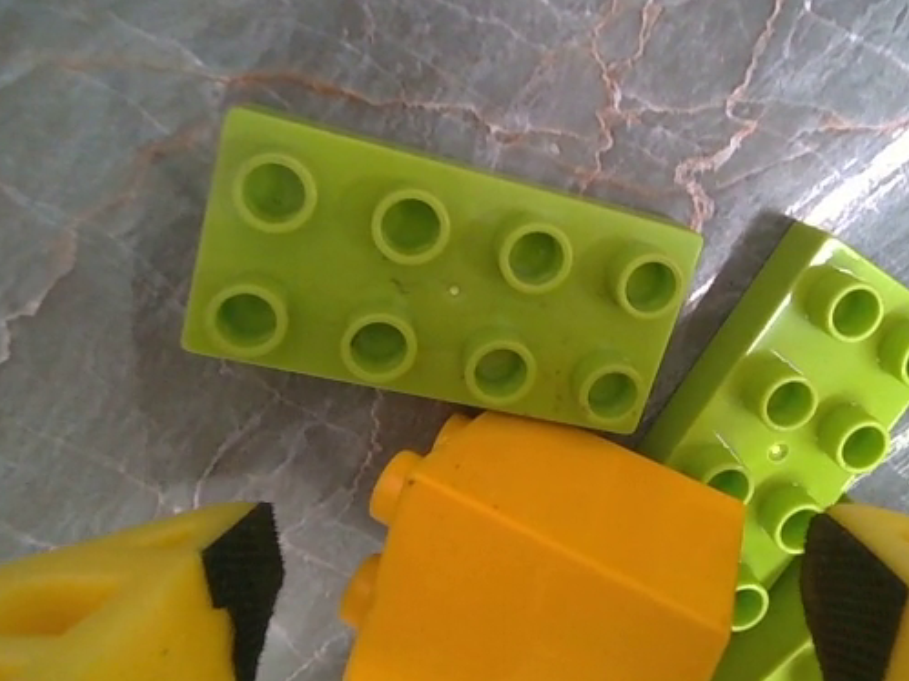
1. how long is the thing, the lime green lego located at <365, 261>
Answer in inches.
Approximately 2.4 in
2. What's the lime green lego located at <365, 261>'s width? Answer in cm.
Approximately 3.0 cm
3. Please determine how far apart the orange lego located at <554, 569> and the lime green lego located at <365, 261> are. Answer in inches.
Approximately 1.7 in
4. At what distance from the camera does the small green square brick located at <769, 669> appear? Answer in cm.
Approximately 11.3 cm
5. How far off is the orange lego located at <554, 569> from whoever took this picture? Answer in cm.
Approximately 7.5 cm
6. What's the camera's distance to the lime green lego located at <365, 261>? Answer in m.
Approximately 0.090 m
